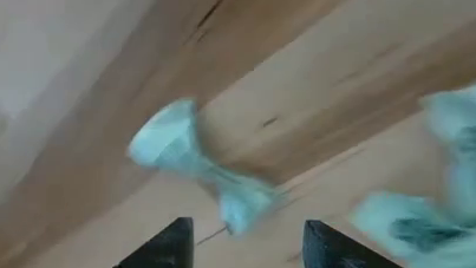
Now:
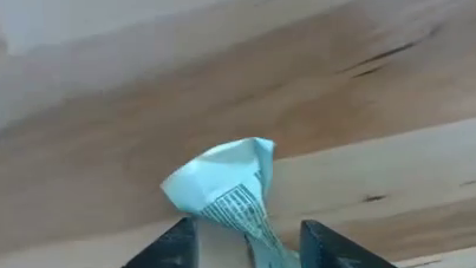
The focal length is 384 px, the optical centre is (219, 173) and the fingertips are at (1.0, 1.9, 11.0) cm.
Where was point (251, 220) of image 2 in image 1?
[188, 162]
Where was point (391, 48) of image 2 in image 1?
[206, 13]
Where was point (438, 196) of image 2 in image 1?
[324, 99]
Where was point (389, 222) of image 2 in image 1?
[293, 134]
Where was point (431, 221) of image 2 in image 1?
[330, 122]
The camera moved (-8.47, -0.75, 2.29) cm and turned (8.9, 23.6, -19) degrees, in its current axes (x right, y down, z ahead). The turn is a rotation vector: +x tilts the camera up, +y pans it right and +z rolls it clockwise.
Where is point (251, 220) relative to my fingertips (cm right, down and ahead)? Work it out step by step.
Same point in image 1: (188, 162)
Lens distortion: small
Corrected for the turn = (188, 162) rotated by (-8.9, -23.6, 19) degrees = (11, 184)
Shift in x = 11 − 251 = -240 px
Pixels from centre = 11 − 219 = -208 px
Depth = (focal length × move right − pixels from centre × move ahead) ÷ shift = (384 × (-8.47) − (-208) × 2.29) ÷ (-240) = (-3252.48 − (-476.32)) ÷ (-240) = -2776.16 ÷ (-240) = 11.6 cm
Right of the camera = (x − centre x) × depth ÷ focal length = (251 − 219) × 11.6 ÷ 384 = 1.0 cm
Down from the camera = (y − centre y) × depth ÷ focal length = (220 − 173) × 11.6 ÷ 384 = 1.4 cm
From the fingertips = (right, down, depth) − fingertips = (1.0, 1.4, 11.6) − (1.0, 1.9, 11.0) = (0.0, -0.5, 0.6) cm
Would closing now pinch that exact spot? maybe
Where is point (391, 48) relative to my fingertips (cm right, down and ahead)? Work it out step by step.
Same point in image 1: (206, 13)
Lens distortion: small
Corrected for the turn = (206, 13) rotated by (-8.9, -23.6, 19) degrees = (91, 48)
Shift in x = 91 − 391 = -300 px
Pixels from centre = 91 − 219 = -128 px
Depth = (focal length × move right − pixels from centre × move ahead) ÷ shift = (384 × (-8.47) − (-128) × 2.29) ÷ (-300) = (-3252.48 − (-293.12)) ÷ (-300) = -2959.36 ÷ (-300) = 9.9 cm
Right of the camera = (x − centre x) × depth ÷ focal length = (391 − 219) × 9.9 ÷ 384 = 4.4 cm
Down from the camera = (y − centre y) × depth ÷ focal length = (48 − 173) × 9.9 ÷ 384 = -3.2 cm
From the fingertips = (right, down, depth) − fingertips = (4.4, -3.2, 9.9) − (1.0, 1.9, 11.0) = (3.4, -5.1, -1.1) cm
Would closing now pinch that exact spot? no
